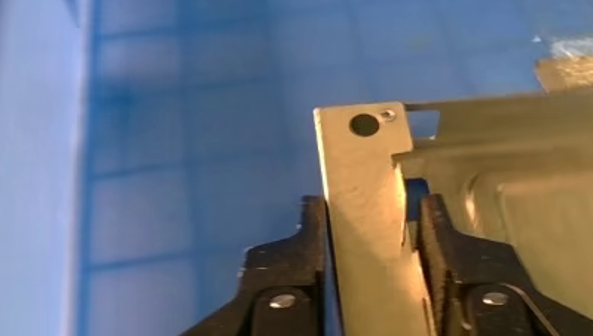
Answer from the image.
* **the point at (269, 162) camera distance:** 21.7 centimeters.
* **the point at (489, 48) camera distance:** 24.2 centimeters.
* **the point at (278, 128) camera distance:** 22.5 centimeters.
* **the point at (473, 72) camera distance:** 23.5 centimeters.
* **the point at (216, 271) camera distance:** 19.5 centimeters.
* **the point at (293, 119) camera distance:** 22.7 centimeters.
